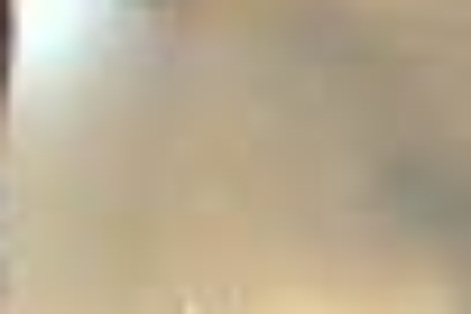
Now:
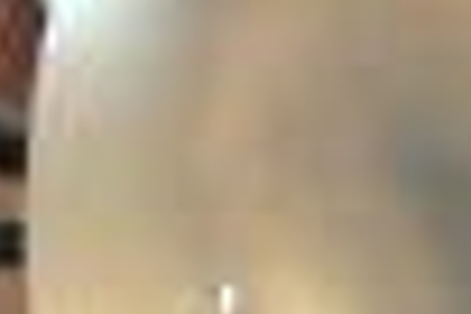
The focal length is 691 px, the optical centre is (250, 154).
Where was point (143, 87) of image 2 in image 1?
[105, 124]
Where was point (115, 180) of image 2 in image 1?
[84, 215]
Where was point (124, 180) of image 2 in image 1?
[93, 215]
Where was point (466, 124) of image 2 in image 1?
[412, 147]
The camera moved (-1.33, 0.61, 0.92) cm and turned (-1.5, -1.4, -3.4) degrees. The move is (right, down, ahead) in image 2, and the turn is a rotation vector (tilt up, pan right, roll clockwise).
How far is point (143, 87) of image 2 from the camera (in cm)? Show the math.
Match in image 1: (105, 124)
Lens distortion: small
With the camera's turn undone = (105, 124) rotated by (1.5, 1.4, 3.4) degrees = (125, 98)
Parallax in x = 125 - 143 = -18 px
Pixels from centre = 125 - 250 = -125 px
Depth = (focal length * move right - pixels from centre * move ahead) / parallax = (691 * (-1.33) - (-125) * 0.92) / (-18) = (-919.03 - (-115)) / (-18) = -804.03 / (-18) = 44.7 cm
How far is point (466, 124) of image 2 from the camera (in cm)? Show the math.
Match in image 1: (412, 147)
Lens distortion: too large to triangulate
Depth by eye ≈ 28.5 cm
